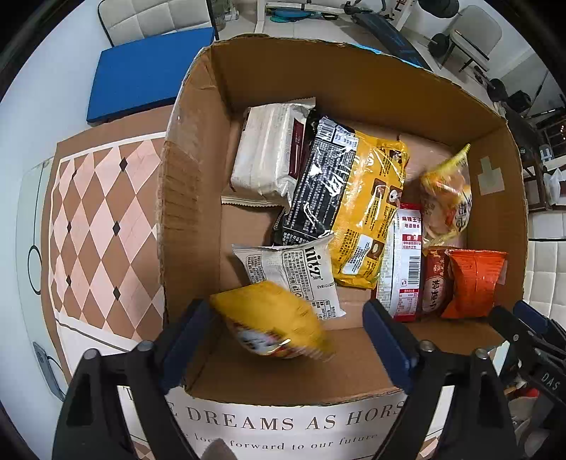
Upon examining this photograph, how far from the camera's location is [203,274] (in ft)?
0.53

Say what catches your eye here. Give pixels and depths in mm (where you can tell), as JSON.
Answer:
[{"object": "white wrapped pack", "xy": [269, 152], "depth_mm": 169}, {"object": "patterned worktop", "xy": [96, 219]}, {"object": "cardboard box", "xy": [198, 184], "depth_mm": 149}, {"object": "large black-and-yellow bag", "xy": [354, 198], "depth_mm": 180}, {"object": "small yellow snack packet", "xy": [272, 320], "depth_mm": 129}, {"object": "white cracker packet", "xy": [297, 272], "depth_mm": 166}]

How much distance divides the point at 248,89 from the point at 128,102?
0.57 m

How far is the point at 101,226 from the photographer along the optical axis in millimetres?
207

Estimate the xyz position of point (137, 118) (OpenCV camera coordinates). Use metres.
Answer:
(-0.201, -0.165, 0.210)

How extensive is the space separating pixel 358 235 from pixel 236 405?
0.811 ft

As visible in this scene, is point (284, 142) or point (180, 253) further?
point (284, 142)

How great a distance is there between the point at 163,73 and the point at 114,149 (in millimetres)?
442

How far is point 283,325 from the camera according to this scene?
129 mm

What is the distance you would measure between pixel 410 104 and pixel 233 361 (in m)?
0.29

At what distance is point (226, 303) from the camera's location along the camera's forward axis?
0.443ft

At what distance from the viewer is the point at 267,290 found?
0.458 feet

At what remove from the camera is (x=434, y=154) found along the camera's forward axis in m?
0.22

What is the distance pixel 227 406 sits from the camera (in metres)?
0.21

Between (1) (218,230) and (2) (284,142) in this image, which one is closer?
(2) (284,142)

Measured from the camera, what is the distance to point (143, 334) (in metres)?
0.21

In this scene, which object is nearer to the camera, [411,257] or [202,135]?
[202,135]

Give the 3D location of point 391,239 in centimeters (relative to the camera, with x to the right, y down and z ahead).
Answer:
(11.2, 0.0, 21.1)
